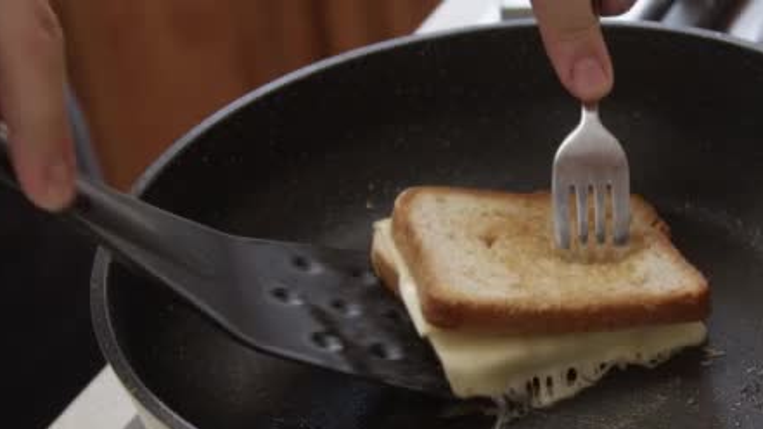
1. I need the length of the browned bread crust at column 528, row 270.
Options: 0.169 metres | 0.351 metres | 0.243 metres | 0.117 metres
0.117 metres
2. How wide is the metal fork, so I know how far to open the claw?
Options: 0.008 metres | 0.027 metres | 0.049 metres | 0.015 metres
0.027 metres
